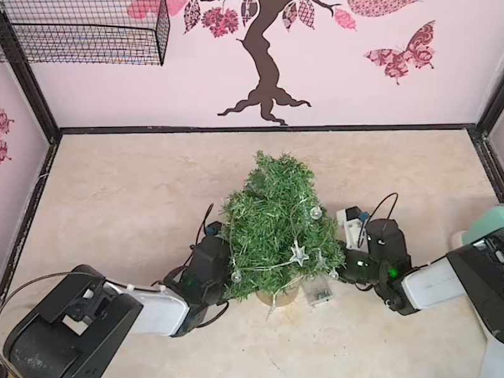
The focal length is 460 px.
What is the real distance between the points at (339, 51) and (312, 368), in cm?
72.1
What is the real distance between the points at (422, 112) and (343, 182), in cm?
33.7
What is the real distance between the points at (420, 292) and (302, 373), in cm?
27.8
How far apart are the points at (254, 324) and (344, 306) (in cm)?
18.7
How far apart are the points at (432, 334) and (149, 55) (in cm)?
77.5
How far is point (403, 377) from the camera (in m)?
0.841
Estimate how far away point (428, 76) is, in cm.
118.1
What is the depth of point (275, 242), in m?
0.699
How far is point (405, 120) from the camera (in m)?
1.232
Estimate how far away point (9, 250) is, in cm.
105.9
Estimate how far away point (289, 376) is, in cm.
83.8
